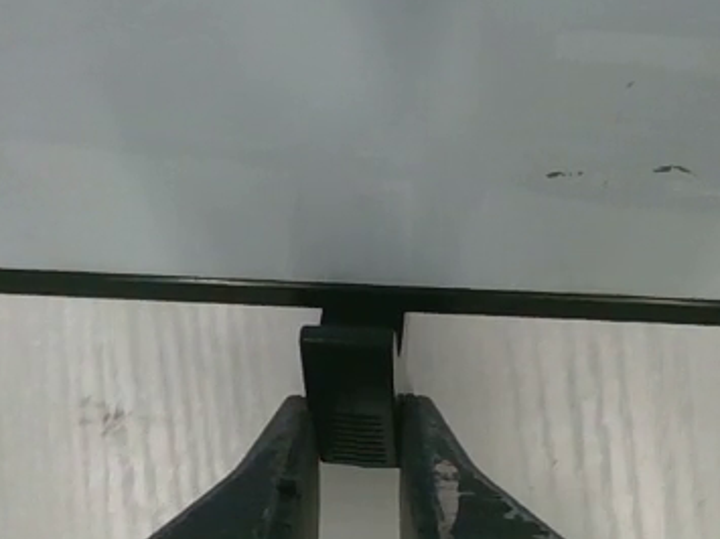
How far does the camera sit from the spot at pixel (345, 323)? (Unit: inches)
6.0

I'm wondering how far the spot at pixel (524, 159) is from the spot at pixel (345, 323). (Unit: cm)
4.1

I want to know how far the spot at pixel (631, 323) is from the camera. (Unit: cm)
15.3

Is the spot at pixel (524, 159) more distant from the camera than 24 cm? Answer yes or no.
No.

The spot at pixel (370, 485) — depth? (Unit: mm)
151

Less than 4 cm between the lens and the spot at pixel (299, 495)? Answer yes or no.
No.

